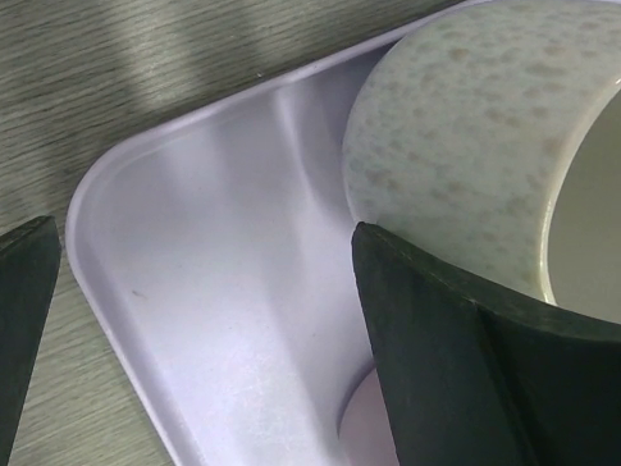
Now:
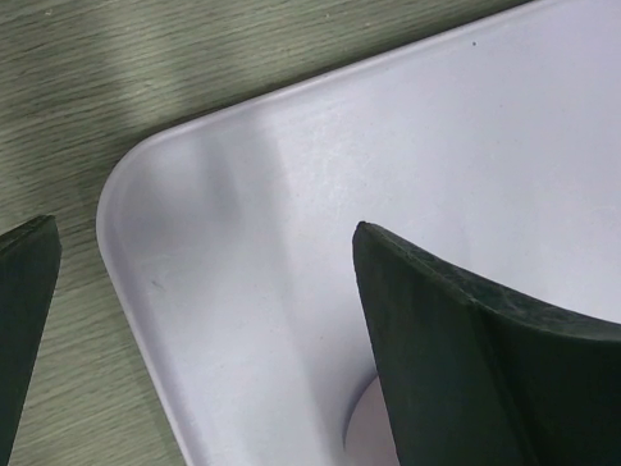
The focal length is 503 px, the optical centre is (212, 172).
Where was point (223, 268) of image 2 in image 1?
[206, 268]
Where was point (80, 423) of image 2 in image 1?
[64, 428]
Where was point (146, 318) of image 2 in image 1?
[126, 323]
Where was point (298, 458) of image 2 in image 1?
[292, 446]
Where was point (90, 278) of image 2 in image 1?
[64, 287]
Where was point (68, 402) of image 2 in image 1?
[51, 410]
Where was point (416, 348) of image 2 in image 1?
on the gripper
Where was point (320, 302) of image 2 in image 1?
[312, 295]
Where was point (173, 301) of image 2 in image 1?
[154, 305]
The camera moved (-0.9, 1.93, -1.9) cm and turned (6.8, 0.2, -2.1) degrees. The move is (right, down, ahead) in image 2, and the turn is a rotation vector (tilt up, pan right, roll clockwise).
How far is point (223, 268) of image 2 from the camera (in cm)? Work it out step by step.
Match in image 1: (206, 268)
Lens distortion: small
Corrected for the turn = (206, 268) rotated by (-6.8, -0.2, 2.1) degrees = (199, 331)
Shift in y = 331 - 268 = 63 px
Pixels from centre = 331 - 172 = 159 px
Depth = (focal length * move down - pixels from centre * move ahead) / shift = (503 * 1.93 - 159 * (-1.9)) / 63 = (970.79 - (-302.1)) / 63 = 1272.89 / 63 = 20.2 cm
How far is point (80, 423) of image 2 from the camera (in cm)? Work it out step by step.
Match in image 1: (64, 428)
Lens distortion: small
Corrected for the turn = (64, 428) rotated by (-6.8, -0.2, 2.1) degrees = (40, 502)
Shift in y = 502 - 423 = 79 px
Pixels from centre = 502 - 172 = 330 px
Depth = (focal length * move down - pixels from centre * move ahead) / shift = (503 * 1.93 - 330 * (-1.9)) / 79 = (970.79 - (-627)) / 79 = 1597.79 / 79 = 20.2 cm
